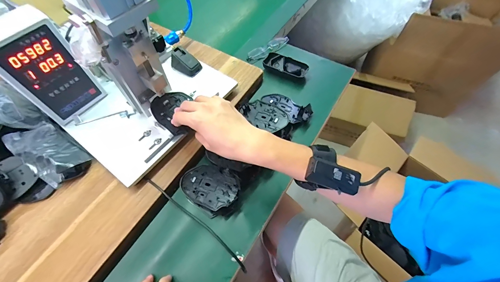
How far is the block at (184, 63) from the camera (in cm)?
53.9
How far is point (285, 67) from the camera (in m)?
0.59
